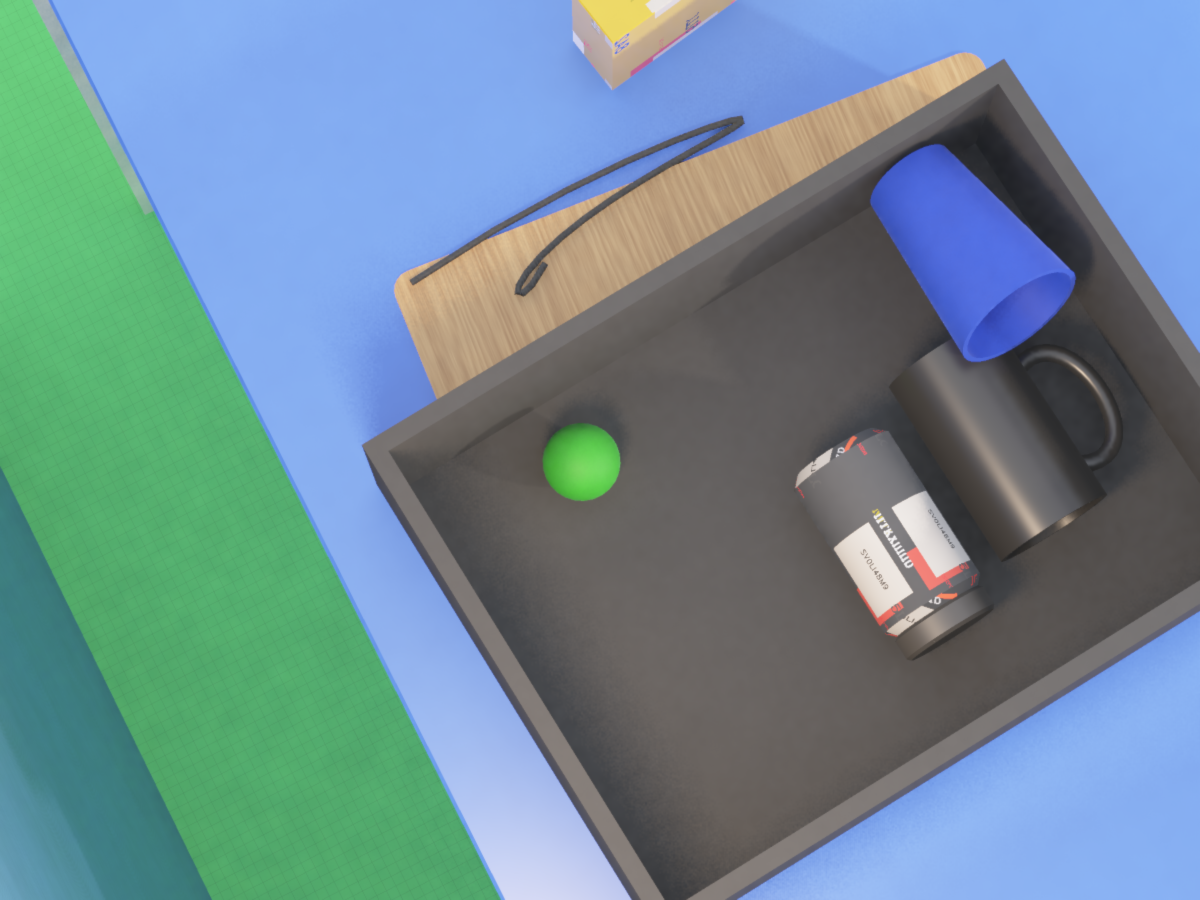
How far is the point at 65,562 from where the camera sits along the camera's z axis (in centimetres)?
276.8

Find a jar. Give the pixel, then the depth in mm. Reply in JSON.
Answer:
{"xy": [893, 542], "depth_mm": 1844}

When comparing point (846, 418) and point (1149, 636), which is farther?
point (846, 418)

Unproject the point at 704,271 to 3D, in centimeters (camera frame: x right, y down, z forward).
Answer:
(5.6, -9.6, 184.1)

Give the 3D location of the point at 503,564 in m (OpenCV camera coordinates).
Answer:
(-0.053, 0.063, 1.904)

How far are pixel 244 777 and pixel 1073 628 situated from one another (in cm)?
101.3

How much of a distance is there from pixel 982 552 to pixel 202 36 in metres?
0.532

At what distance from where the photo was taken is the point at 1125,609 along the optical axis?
1899 mm

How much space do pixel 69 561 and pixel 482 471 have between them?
36.65 inches

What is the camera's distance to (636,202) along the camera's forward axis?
194.5cm

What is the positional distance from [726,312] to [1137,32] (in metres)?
0.288

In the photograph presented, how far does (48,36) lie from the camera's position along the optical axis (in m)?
2.849

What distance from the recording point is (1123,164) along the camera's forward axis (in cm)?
195.0

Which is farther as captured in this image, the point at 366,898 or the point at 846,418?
the point at 366,898

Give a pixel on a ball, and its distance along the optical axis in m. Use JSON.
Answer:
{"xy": [581, 461], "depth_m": 1.872}

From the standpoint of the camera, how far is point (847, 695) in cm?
189.0

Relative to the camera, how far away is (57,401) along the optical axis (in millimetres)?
2792

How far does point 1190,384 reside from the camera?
181.6 cm

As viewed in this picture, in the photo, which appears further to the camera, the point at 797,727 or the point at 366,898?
the point at 366,898
